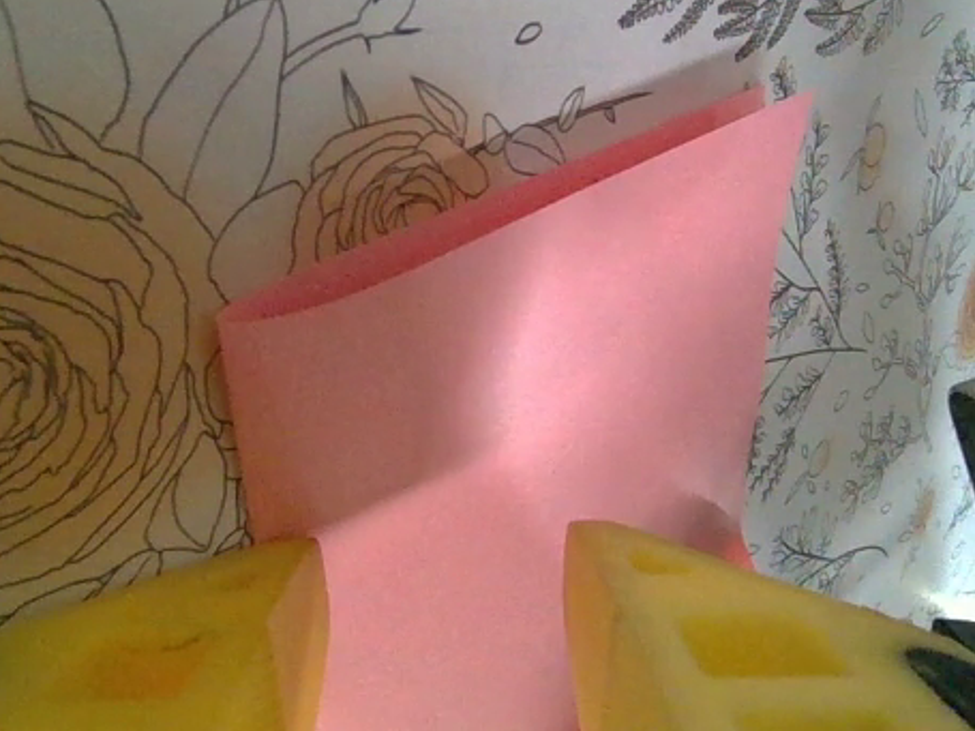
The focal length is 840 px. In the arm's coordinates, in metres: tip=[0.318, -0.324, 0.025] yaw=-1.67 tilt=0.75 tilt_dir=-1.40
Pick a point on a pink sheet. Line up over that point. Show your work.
Pink sheet: pixel (530, 365)
Going straight down, the gripper lands at: (399, 538)
Error right in the picture ≈ 0.020 m
Error up in the picture ≈ 0.017 m
Picture right, in the arm's axes = (cos(yaw), sin(yaw)) = (cos(-1.67), sin(-1.67)) = (-0.099, -0.995)
Picture up, in the arm's axes = (-sin(yaw), cos(yaw)) = (0.995, -0.099)
Move = error right × picture right + error up × picture up = 0.020 × (-0.099, -0.995) + 0.017 × (0.995, -0.099) = (0.015, -0.022) m
Target = tip + move = (0.318, -0.324) + (0.015, -0.022) = (0.333, -0.346) m
Distance to move = √(0.015² + (-0.022)²) = 0.027 m
Lined up before moving (within 0.02 m)? 0.027 ≥ 0.02, so no
